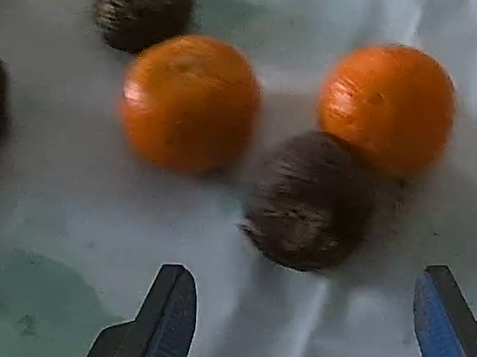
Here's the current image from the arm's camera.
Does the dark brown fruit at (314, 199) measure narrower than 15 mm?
No.
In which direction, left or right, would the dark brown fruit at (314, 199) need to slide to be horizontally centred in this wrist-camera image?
Left.
